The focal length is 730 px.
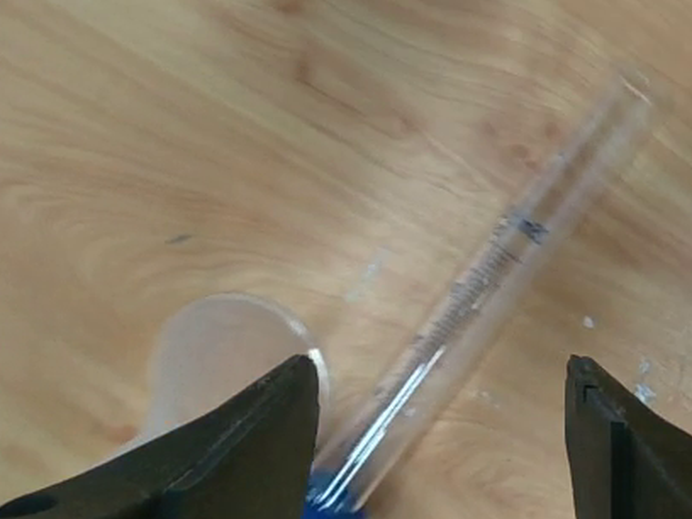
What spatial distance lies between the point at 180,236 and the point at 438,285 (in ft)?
0.285

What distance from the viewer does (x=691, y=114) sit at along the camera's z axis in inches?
7.74

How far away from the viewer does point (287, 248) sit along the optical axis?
0.240m

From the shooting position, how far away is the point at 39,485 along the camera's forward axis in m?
0.283

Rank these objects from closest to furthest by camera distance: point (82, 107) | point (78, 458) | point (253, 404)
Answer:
point (253, 404) < point (82, 107) < point (78, 458)

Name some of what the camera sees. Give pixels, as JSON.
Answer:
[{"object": "clear graduated tube", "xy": [504, 279]}]

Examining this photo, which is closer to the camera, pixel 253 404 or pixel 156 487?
pixel 156 487

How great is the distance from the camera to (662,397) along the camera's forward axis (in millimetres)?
209

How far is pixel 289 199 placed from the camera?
0.238 metres

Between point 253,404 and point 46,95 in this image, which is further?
point 46,95

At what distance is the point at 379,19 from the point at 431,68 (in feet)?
0.071

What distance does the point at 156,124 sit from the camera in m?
0.248

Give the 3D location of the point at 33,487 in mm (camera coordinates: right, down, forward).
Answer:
(-111, 83, 283)

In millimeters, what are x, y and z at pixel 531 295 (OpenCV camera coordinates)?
(57, 11, 218)

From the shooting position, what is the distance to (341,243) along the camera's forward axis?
0.234m

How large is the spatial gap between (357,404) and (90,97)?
13.2cm

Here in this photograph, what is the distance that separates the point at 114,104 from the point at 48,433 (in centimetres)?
11.9

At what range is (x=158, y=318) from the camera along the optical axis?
0.258 m
